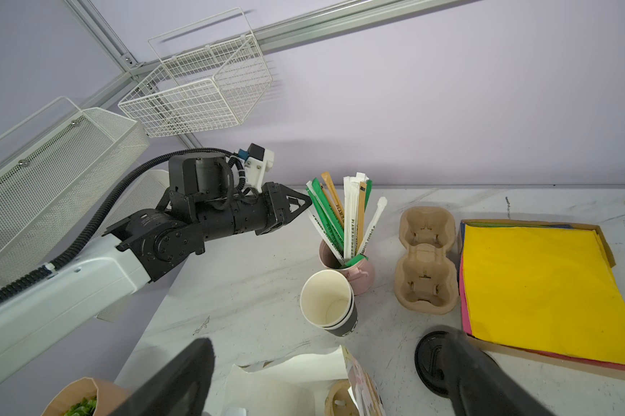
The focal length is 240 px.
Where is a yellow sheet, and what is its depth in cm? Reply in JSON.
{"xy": [544, 301], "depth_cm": 37.2}
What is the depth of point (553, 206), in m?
0.50
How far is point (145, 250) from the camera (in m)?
0.27
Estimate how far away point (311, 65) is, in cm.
49.2
